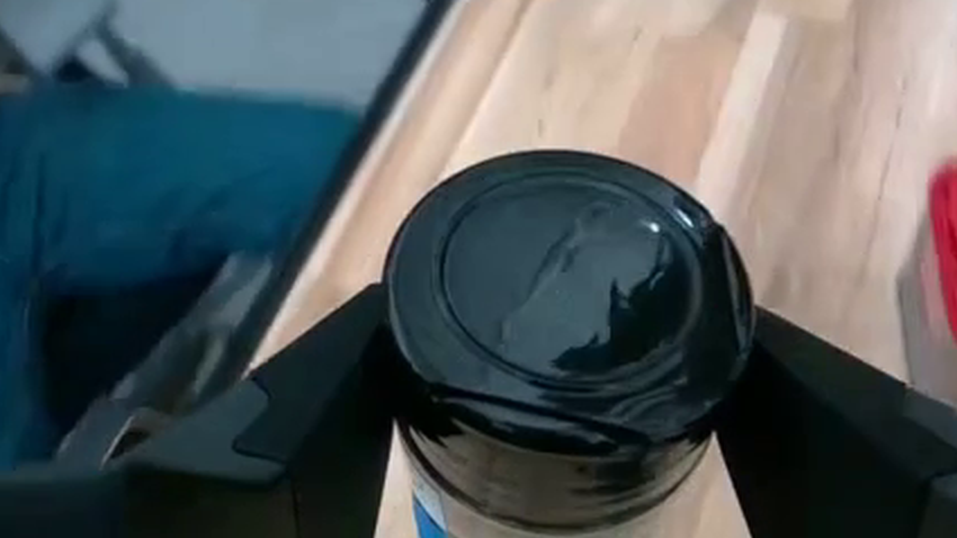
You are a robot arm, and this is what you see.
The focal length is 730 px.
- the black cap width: 0.040 m
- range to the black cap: 0.081 m
